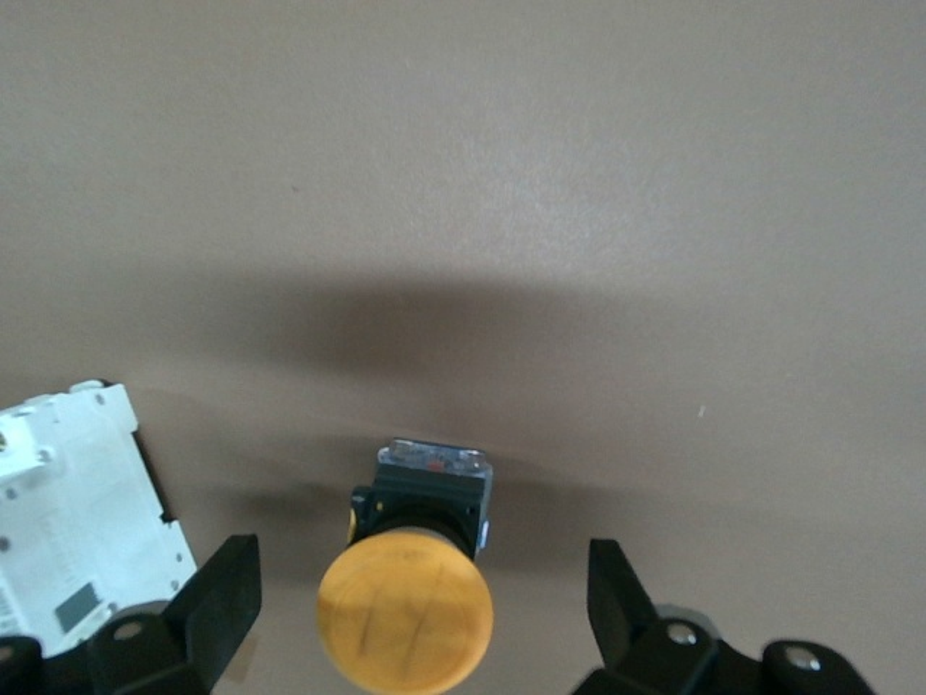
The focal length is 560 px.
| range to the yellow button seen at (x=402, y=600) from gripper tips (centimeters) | 4.7 |
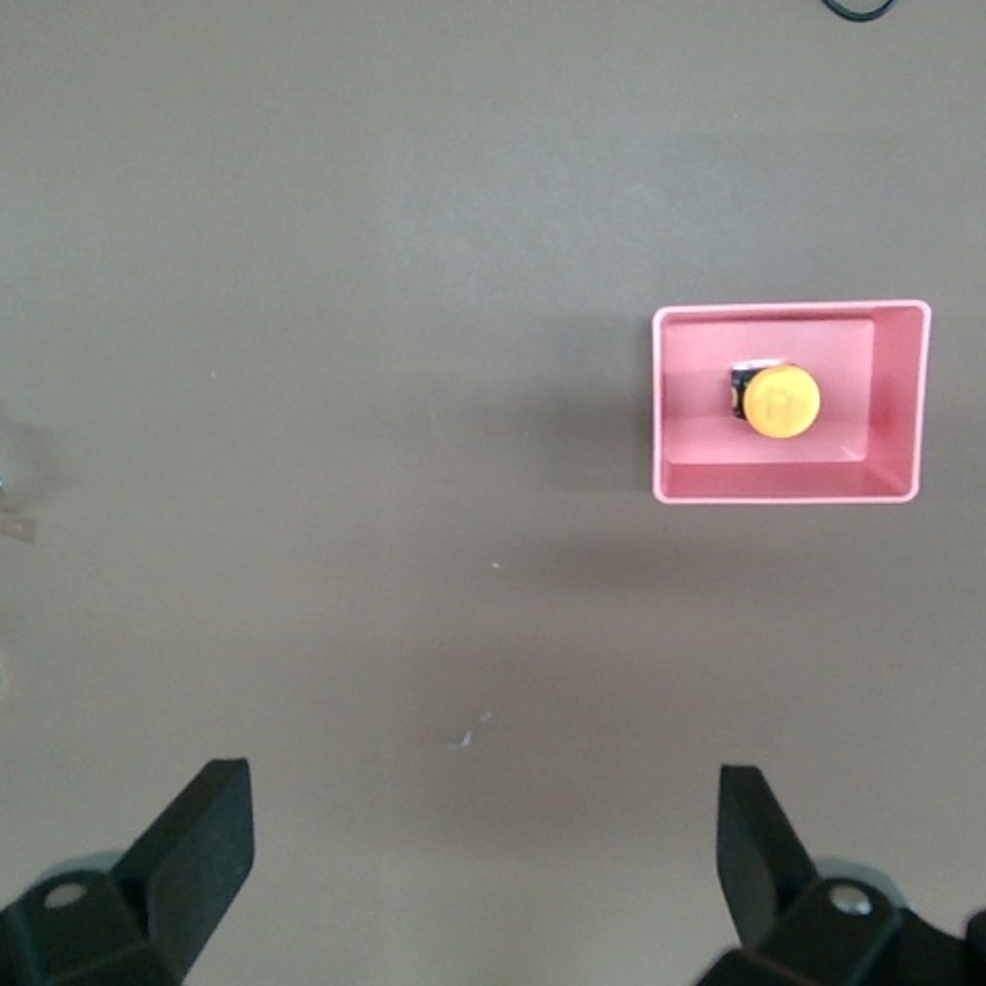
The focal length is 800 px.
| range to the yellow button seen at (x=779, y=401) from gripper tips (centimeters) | 31.2 |
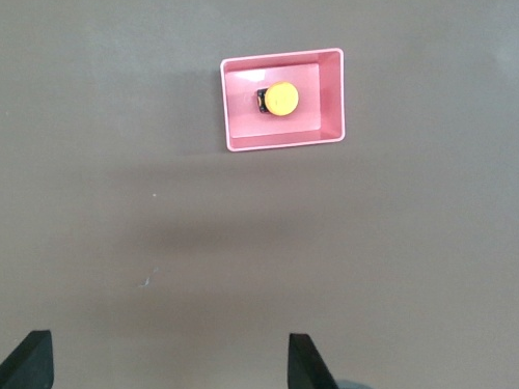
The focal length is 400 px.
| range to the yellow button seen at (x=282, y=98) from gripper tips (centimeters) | 36.8 |
